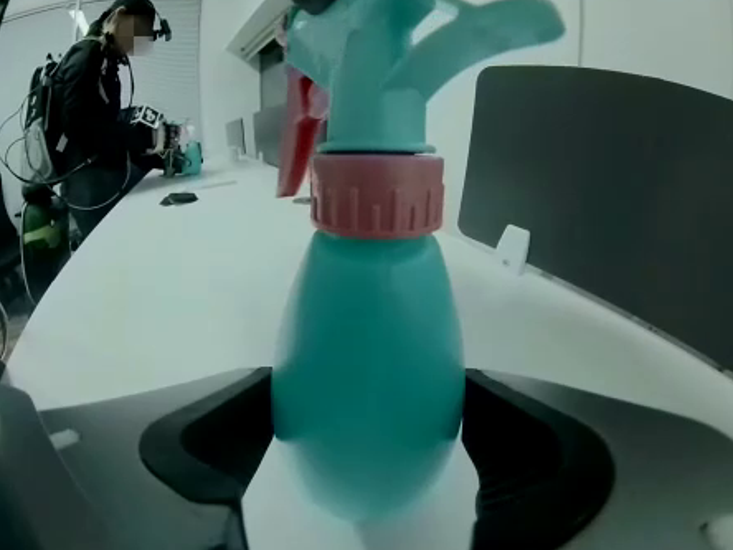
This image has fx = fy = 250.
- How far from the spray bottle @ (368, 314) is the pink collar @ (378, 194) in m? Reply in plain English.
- The distance is about 0.033 m.
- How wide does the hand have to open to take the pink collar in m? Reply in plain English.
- I'd put it at 0.022 m.
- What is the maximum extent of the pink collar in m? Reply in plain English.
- I'd say 0.038 m.
